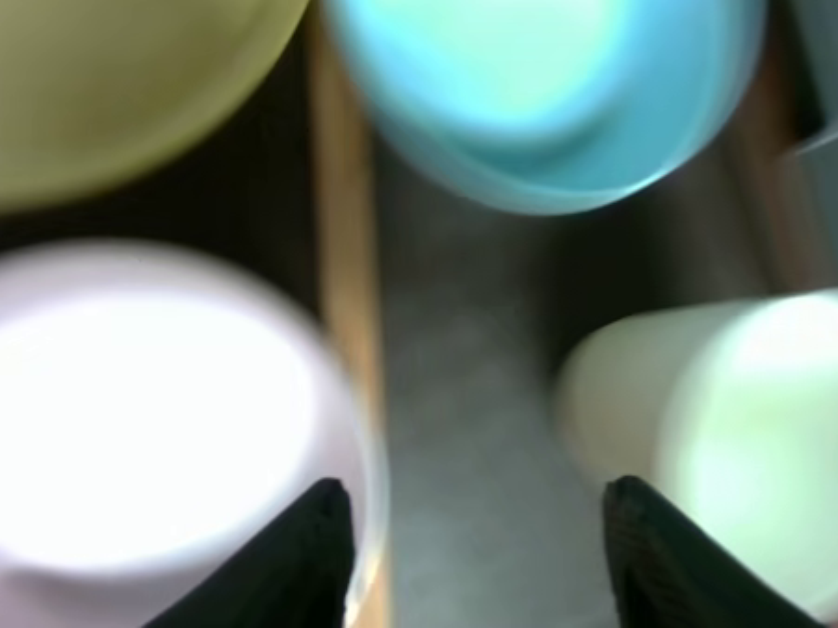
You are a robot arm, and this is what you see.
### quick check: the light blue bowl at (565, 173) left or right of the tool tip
Right

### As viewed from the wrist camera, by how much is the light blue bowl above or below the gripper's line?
Up by 2.2 cm

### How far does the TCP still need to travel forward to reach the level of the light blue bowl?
11.9 cm

